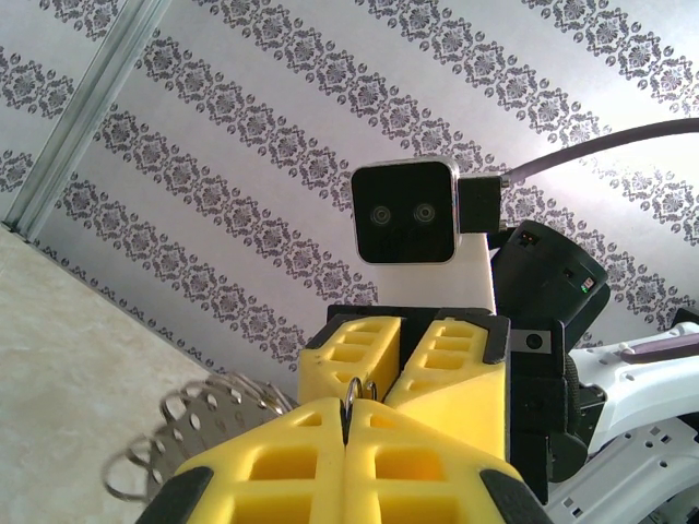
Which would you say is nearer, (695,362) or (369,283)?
(695,362)

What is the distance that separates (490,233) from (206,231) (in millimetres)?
599

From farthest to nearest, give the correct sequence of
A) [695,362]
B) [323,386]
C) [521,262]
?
[695,362]
[521,262]
[323,386]

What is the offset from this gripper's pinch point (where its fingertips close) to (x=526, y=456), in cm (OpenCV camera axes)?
(6.6, 3.4, 5.9)

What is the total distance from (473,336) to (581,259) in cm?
12.5

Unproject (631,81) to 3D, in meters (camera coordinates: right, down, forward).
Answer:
(0.429, -0.273, 0.629)

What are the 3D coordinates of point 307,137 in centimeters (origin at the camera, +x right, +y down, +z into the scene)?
(-5.4, -20.1, 67.1)

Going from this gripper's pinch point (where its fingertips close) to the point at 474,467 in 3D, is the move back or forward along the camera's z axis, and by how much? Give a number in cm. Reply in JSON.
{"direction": "back", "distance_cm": 2.9}

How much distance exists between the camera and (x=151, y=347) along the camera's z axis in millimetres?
597

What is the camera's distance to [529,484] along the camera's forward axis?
151mm

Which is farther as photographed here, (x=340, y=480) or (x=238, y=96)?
(x=238, y=96)

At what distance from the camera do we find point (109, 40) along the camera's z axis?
64.3cm

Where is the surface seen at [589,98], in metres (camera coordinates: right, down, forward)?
(0.370, -0.250, 0.636)

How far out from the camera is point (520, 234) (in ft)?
0.806

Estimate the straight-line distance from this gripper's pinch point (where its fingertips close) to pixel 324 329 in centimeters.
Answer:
6.0

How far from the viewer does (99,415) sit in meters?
0.439

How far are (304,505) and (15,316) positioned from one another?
56.9 centimetres

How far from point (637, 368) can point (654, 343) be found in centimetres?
4.8

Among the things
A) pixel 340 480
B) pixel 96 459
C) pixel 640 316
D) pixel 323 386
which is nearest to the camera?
pixel 340 480

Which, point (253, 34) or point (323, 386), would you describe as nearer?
point (323, 386)

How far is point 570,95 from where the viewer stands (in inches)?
25.08

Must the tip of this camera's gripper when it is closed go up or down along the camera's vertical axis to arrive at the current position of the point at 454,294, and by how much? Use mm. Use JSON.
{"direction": "up", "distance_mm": 22}

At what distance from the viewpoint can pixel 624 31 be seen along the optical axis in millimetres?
620

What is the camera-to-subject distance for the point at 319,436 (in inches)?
2.93

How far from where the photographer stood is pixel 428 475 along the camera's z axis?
0.073 metres

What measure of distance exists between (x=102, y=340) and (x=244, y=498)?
1.883ft

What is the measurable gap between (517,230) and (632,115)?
0.549 m
